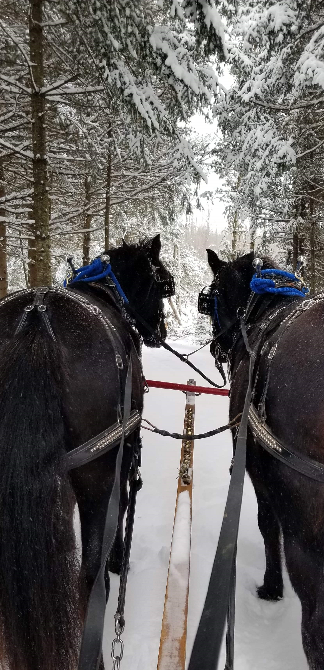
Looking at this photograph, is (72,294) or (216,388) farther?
(216,388)

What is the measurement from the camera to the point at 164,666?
1688mm

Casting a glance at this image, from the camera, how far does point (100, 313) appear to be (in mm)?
2204

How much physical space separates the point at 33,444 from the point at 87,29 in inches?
175

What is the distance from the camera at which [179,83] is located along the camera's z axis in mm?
4434

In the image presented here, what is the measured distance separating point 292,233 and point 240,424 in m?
9.62

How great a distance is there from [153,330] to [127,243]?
85 cm

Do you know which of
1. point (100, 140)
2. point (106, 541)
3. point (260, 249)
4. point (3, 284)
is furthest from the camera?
point (260, 249)

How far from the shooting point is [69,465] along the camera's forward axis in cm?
165

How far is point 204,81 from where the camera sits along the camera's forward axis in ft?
16.0

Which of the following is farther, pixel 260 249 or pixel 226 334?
pixel 260 249

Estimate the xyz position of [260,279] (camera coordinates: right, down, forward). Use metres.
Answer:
(0.68, -0.38, 2.60)

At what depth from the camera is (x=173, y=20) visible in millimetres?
4129

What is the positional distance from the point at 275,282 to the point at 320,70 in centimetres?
404

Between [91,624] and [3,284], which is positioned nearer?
[91,624]

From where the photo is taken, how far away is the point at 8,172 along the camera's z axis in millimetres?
8621

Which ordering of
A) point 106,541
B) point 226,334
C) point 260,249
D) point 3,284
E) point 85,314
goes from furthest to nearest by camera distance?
point 260,249, point 3,284, point 226,334, point 85,314, point 106,541

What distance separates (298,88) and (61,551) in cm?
637

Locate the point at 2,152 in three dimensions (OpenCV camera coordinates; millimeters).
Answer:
(-2925, -3323, 7071)

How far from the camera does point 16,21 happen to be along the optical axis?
5.26 m

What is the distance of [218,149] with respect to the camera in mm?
9503

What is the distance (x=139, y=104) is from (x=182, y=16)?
0.85 meters

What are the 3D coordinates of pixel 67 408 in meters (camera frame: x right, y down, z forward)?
(-0.44, 0.34, 1.72)
